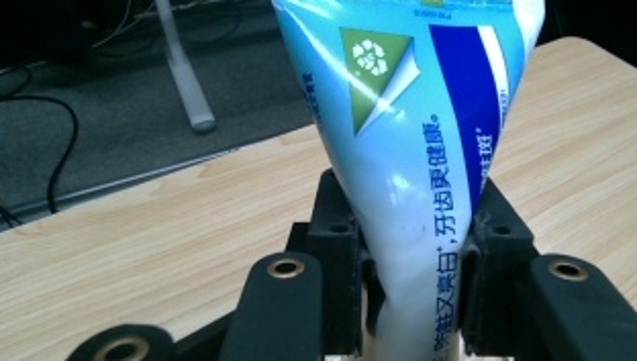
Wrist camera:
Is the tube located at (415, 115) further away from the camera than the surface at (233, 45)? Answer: nope
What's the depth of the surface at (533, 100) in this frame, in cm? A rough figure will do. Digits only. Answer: 42
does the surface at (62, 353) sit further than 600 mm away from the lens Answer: nope
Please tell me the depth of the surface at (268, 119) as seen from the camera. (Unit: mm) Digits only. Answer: 1417
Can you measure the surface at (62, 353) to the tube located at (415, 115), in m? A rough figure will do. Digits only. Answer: 0.29
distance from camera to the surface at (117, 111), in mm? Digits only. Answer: 1457
